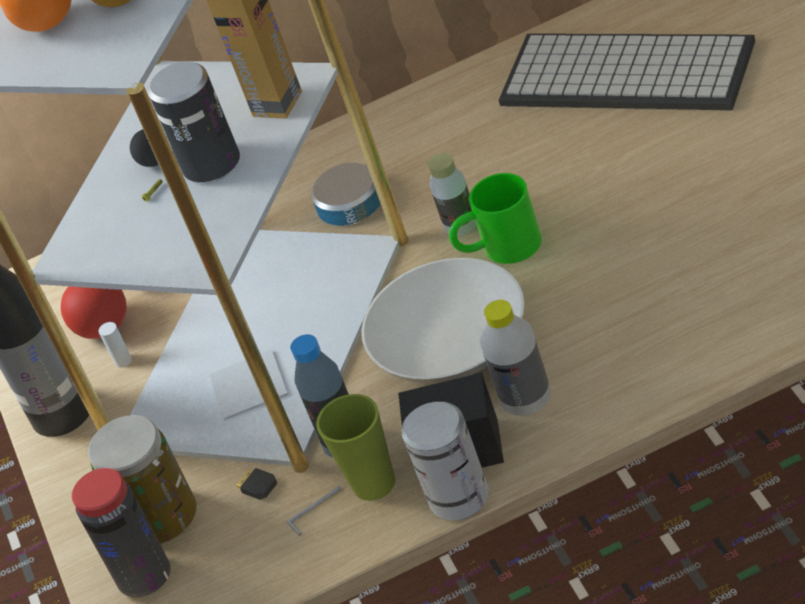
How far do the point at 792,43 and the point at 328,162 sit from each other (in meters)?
0.598

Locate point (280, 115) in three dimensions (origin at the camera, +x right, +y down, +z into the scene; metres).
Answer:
(-0.134, -0.205, 2.458)

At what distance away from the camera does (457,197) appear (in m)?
2.634

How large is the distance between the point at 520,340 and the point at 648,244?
10.96 inches

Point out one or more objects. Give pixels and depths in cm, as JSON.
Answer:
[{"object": "bowl", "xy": [436, 318], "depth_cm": 257.8}, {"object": "jar", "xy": [146, 472], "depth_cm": 237.1}]

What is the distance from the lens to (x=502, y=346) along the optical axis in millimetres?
2376

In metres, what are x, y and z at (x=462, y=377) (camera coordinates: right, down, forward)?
(0.066, 0.083, 2.463)

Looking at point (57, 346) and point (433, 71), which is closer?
point (57, 346)

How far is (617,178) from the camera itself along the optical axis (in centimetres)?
267.6

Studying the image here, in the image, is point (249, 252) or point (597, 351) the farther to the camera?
point (249, 252)

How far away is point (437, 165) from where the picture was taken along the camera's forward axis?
261.8 cm

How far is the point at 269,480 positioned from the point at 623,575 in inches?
38.37

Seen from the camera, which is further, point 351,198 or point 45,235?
point 45,235

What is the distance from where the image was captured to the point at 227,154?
7.873 ft

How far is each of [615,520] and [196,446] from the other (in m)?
1.015

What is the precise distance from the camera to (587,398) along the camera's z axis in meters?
2.436

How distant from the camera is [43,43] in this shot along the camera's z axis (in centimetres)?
219.4

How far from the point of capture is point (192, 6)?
9.302ft
